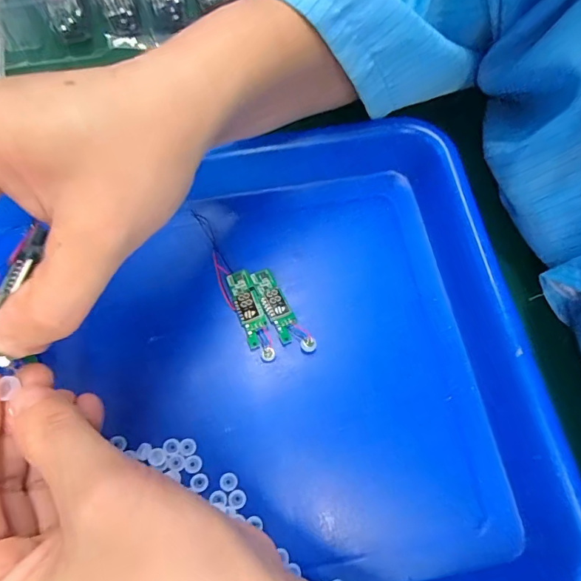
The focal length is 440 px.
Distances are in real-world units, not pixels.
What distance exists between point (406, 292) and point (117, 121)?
185 millimetres

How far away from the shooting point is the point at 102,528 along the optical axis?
10.5 centimetres

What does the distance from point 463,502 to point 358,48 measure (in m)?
0.219

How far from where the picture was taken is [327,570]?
190mm

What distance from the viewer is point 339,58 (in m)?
0.202

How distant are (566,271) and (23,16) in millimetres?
352

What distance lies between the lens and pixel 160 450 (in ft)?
0.653

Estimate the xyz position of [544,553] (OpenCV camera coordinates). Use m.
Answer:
(0.108, 0.112, 0.184)

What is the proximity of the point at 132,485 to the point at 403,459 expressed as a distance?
158 millimetres

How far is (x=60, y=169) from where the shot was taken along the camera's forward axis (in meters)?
0.125

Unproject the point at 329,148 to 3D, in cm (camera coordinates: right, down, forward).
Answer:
(2.2, -8.1, 25.5)

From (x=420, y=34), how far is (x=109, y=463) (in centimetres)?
22.1

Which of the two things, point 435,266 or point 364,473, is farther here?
point 435,266

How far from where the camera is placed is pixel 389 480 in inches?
8.76

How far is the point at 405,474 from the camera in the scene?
0.733 ft

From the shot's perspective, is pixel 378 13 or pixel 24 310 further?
pixel 378 13

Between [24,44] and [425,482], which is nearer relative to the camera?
[425,482]

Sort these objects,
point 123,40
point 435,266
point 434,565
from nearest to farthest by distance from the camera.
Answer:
point 434,565 < point 435,266 < point 123,40

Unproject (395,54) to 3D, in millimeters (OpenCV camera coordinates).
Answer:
(49, -111, 215)

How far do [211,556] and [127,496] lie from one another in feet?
0.088

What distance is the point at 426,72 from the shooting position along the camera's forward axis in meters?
0.235

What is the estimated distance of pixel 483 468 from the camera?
0.217 metres

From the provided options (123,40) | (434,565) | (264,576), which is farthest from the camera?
(123,40)
